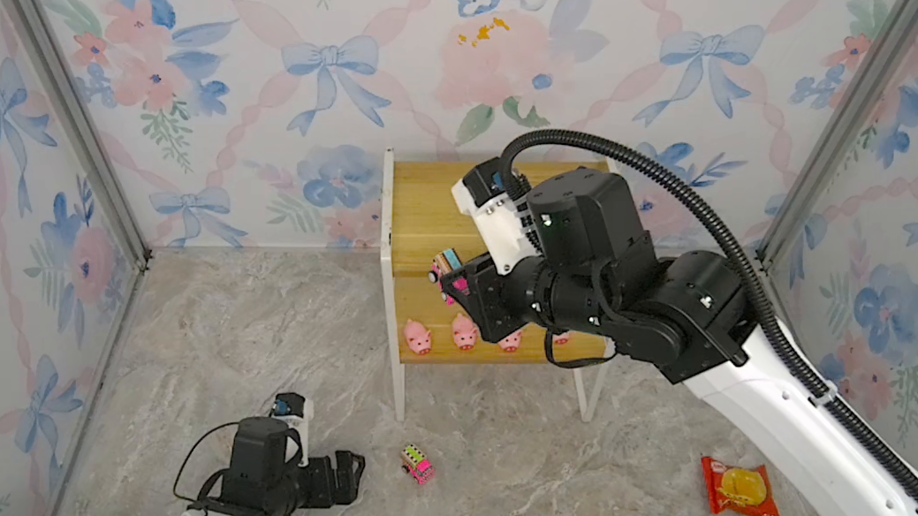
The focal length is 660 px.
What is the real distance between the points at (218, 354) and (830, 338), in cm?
100.7
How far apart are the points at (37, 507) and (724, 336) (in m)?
0.956
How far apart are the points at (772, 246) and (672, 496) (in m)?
0.562
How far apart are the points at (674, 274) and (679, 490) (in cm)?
59.0
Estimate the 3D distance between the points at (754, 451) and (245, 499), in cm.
73.1
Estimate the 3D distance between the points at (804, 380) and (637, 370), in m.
0.643
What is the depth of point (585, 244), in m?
0.468
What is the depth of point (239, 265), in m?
1.208
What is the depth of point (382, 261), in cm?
73.0
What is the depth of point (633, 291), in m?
0.470
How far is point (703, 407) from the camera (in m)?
1.022
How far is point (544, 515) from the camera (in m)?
0.913
